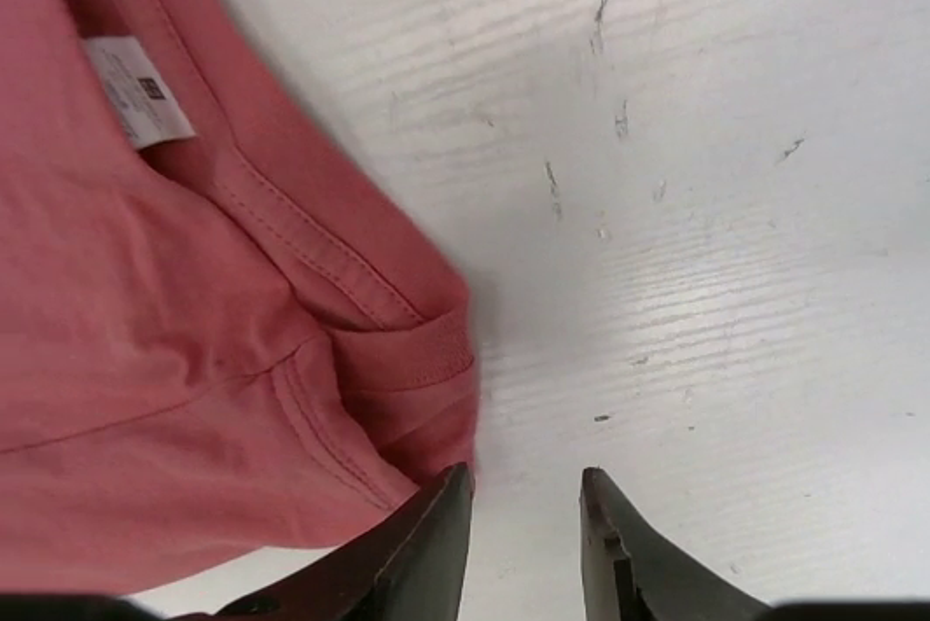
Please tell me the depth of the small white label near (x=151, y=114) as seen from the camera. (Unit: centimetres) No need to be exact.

That's 17 cm.

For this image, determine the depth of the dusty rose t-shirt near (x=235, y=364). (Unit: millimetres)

About 189 mm.

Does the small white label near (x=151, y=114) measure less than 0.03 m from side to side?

Yes

